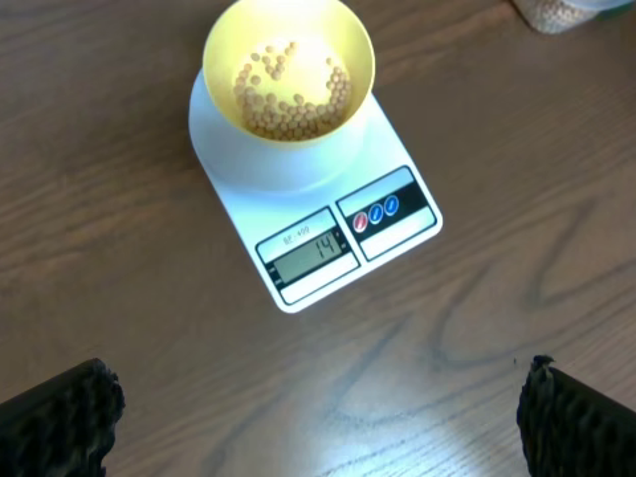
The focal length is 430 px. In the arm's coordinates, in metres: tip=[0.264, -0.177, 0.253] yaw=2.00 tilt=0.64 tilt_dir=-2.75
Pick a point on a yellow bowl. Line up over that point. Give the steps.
Yellow bowl: at (219, 66)
Spot straight below the gripper: (313, 340)
Offset right in the picture ≈ -0.072 m
Offset up in the picture ≈ 0.196 m
Picture right, in the arm's axes = (cos(yaw), sin(yaw)) = (cos(2.00), sin(2.00)) = (-0.416, 0.909)
Picture up, in the arm's axes = (-sin(yaw), cos(yaw)) = (-0.909, -0.416)
Move = offset right × picture right + offset up × picture up = -0.072 × (-0.416, 0.909) + 0.196 × (-0.909, -0.416) = (-0.148, -0.147) m
New position = tip + move = (0.264, -0.177) + (-0.148, -0.147) = (0.116, -0.324) m
Distance to move = √((-0.148)² + (-0.147)²) = 0.209 m
Lined up before the move (within 0.02 m)? 0.209 ≥ 0.02, so no
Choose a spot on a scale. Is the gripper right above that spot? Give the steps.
Scale: at (407, 211)
Spot straight below the gripper: (313, 340)
Offset right in the picture ≈ 0.075 m
Offset up in the picture ≈ 0.103 m
Picture right, in the arm's axes = (cos(yaw), sin(yaw)) = (cos(2.00), sin(2.00)) = (-0.416, 0.909)
Picture up, in the arm's axes = (-sin(yaw), cos(yaw)) = (-0.909, -0.416)
Move = offset right × picture right + offset up × picture up = 0.075 × (-0.416, 0.909) + 0.103 × (-0.909, -0.416) = (-0.125, 0.025) m
New position = tip + move = (0.264, -0.177) + (-0.125, 0.025) = (0.139, -0.152) m
Distance to move = √((-0.125)² + 0.025²) = 0.127 m
Lined up (within 0.02 m)? 0.127 ≥ 0.02, so no
